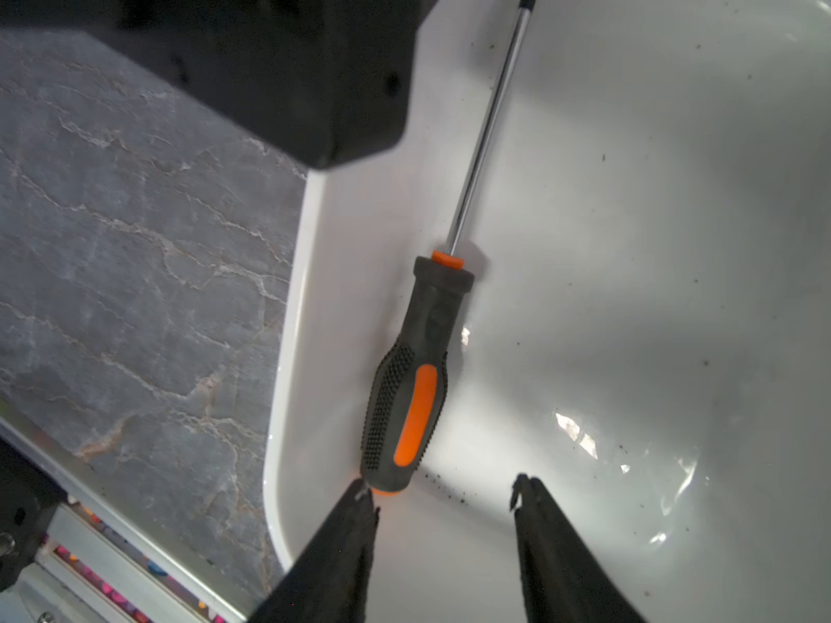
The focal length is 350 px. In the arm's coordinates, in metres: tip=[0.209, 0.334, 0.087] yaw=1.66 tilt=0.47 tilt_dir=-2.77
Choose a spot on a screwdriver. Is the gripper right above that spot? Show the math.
Screwdriver: pixel (410, 388)
Where the gripper would land: (462, 418)
Error right in the image ≈ -0.018 m
Error up in the image ≈ 0.020 m
Image right, in the arm's axes = (cos(yaw), sin(yaw)) = (cos(1.66), sin(1.66)) = (-0.089, 0.996)
Image up, in the arm's axes = (-sin(yaw), cos(yaw)) = (-0.996, -0.089)
Move = error right × image right + error up × image up = -0.018 × (-0.089, 0.996) + 0.020 × (-0.996, -0.089) = (-0.018, -0.020) m
Goal = tip + move = (0.209, 0.334) + (-0.018, -0.020) = (0.191, 0.314) m
Length of the move = √((-0.018)² + (-0.020)²) = 0.027 m
Lined up (within 0.02 m)? 0.027 ≥ 0.02, so no
